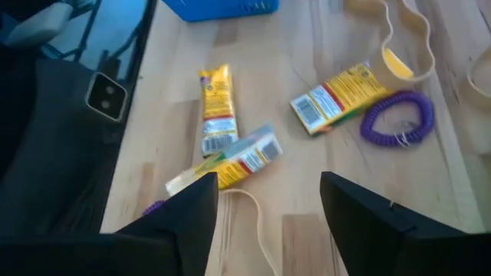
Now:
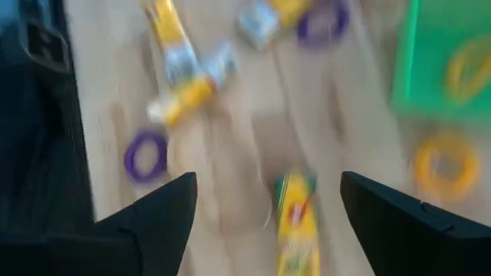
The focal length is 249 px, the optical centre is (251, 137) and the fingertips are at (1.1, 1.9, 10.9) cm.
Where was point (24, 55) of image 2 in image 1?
[84, 102]
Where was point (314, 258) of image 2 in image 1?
out of view
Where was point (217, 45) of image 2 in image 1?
[264, 124]
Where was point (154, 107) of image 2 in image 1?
[174, 182]
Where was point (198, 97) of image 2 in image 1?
[224, 178]
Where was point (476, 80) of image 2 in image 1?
out of view
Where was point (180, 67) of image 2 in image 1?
[216, 141]
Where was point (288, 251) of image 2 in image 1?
out of view
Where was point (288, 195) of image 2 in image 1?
out of view
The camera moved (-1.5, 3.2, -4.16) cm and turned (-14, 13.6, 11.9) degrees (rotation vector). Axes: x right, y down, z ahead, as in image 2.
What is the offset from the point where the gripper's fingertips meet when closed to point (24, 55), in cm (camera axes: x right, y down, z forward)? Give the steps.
Match in image 1: (84, 102)
Lens distortion: small
Corrected for the turn = (84, 102) rotated by (14, -13.6, -11.9) degrees = (-47, 75)
Disparity in x = -47 - 24 = -71 px
Pixels from centre = -47 - 251 = -298 px
Depth = (focal length * move right - pixels from centre * move ahead) / disparity = (249 * (-1.5) - (-298) * (-4.16)) / (-71) = (-373.5 - 1239.68) / (-71) = -1613.18 / (-71) = 22.7 cm
Right of the camera ≈ -21.0 cm
Down from the camera ≈ -7.6 cm
From the fingertips = (right, down, depth) - fingertips = (-21.0, -7.6, 22.7) - (1.1, 1.9, 10.9) = (-22.1, -9.5, 11.8) cm
If I closed now, would that point be between the fingertips? no
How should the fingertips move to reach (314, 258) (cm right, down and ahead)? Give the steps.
Match in image 1: out of view, so can't triangulate
Depth by eye ≈ 20.9 cm
Right of the camera = (x - centre x) * depth / focal length = (314 - 251) * 20.9 / 249 = 5.3 cm
Down from the camera = (y - centre y) * depth / focal length = (258 - 137) * 20.9 / 249 = 10.2 cm
From the fingertips = (right, down, depth) - fingertips = (5.3, 10.2, 20.9) - (1.1, 1.9, 10.9) = (4.2, 8.3, 10.0) cm
If I closed now, would that point be between the fingertips? no
